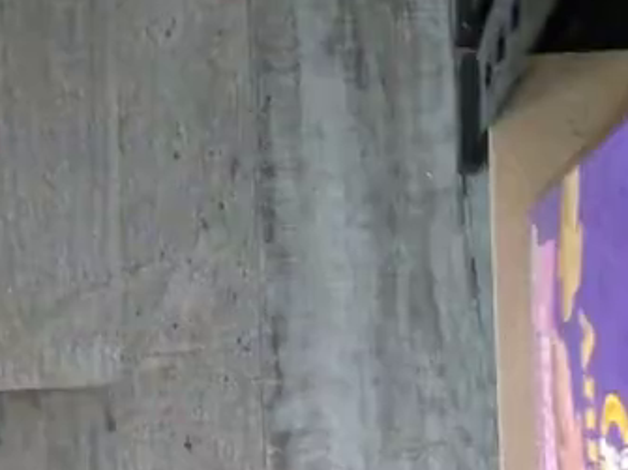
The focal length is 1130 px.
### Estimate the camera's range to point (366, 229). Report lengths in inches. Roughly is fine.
18 inches

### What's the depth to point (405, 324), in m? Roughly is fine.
0.46 meters

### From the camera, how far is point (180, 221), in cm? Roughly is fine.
47 centimeters

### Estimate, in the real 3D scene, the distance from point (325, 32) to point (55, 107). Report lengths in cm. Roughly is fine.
12 centimeters

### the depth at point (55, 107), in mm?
476 millimeters

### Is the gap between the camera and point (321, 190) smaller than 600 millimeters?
yes

